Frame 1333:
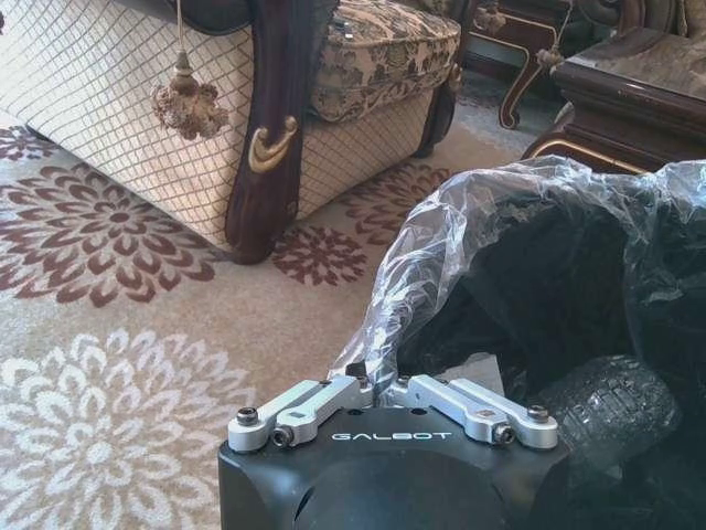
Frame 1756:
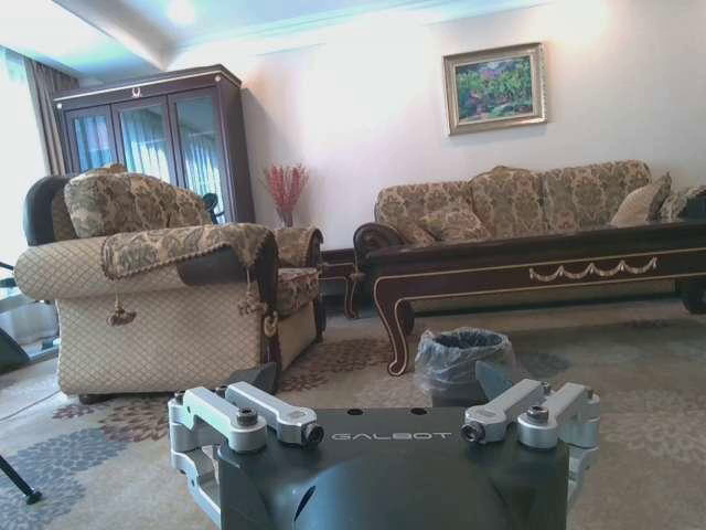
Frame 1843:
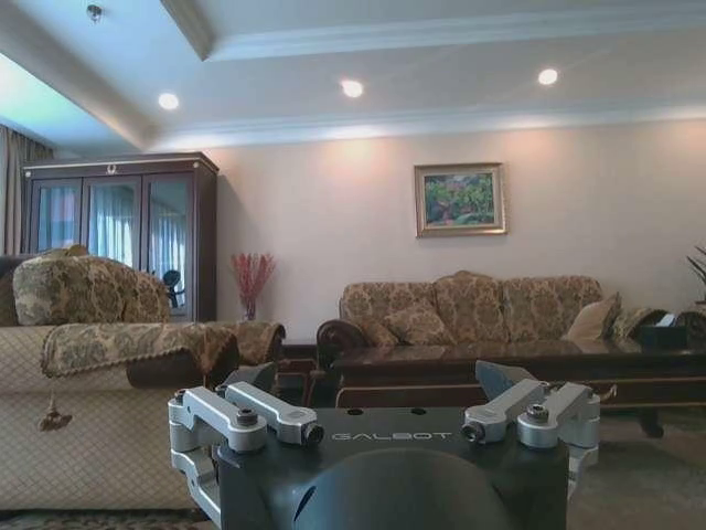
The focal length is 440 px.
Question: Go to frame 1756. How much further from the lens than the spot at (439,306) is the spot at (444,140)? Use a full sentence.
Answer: The depth of the spot at (444,140) exceeds that of the spot at (439,306) by 0.885 m.

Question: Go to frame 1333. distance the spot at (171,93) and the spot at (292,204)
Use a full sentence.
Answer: Going straight from the spot at (171,93) to the spot at (292,204) covers 0.413 m.

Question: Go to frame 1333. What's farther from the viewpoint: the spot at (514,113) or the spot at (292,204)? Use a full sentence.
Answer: Of the spot at (514,113) and the spot at (292,204), the more remote from the camera is the spot at (514,113).

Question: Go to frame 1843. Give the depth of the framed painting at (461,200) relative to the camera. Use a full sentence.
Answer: From where the picture was taken, the framed painting at (461,200) is about 3.815 m away.

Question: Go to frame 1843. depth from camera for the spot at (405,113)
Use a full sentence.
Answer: The spot at (405,113) lies at roughly 3.909 m from the camera.

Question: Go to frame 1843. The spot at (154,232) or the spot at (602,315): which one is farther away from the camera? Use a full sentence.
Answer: When the spot at (154,232) and the spot at (602,315) are compared by camera distance, the farther is the spot at (154,232).

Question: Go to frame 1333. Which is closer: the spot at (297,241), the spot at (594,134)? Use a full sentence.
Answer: For the spot at (297,241) versus the spot at (594,134), closer to the camera is the spot at (594,134).

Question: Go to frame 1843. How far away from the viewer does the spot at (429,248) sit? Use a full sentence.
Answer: The depth of the spot at (429,248) is 3.794 m.

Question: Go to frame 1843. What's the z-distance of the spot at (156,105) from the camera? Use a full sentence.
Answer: The spot at (156,105) appears at a camera distance of 3.656 m.

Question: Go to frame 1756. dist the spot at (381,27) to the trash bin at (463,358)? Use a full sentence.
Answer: The distance of the spot at (381,27) from the trash bin at (463,358) is about 3.443 m.

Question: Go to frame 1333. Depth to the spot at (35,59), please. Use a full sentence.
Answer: Relative to the camera, the spot at (35,59) sits at a depth of 0.952 m.

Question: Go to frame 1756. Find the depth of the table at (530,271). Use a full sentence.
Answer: The z-distance from the camera to the table at (530,271) is 1.662 m.

